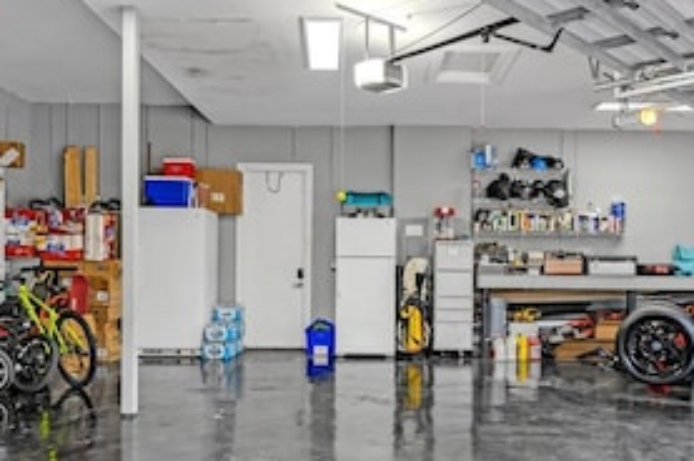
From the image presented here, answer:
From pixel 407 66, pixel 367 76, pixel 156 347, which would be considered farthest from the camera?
pixel 156 347

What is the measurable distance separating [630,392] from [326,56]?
12.9 ft

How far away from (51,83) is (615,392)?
6807 mm

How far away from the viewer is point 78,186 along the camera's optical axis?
902 cm

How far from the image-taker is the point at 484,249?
29.8ft

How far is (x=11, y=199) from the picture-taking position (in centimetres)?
885

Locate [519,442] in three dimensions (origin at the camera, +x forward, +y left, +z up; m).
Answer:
(4.30, -1.08, -1.32)

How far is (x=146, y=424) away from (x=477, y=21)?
3.70 m

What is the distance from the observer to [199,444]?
4270 millimetres

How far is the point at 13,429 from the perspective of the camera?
4.63 metres

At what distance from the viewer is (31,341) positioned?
18.9ft

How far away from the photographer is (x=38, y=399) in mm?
5640

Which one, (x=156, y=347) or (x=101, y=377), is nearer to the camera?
(x=101, y=377)

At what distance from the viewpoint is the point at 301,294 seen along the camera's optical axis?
361 inches

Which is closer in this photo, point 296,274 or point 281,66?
point 281,66

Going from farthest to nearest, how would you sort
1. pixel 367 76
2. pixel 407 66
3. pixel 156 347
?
pixel 156 347, pixel 407 66, pixel 367 76

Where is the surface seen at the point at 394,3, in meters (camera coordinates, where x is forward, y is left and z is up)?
(4.91, -0.33, 1.51)

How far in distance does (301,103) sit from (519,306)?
3591 mm

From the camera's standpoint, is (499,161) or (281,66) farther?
(499,161)

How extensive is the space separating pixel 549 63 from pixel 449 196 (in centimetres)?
321

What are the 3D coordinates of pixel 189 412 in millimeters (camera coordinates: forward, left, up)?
(5236, 1154, -1353)

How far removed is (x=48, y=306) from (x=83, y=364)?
57 cm

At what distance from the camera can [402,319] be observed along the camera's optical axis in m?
8.62
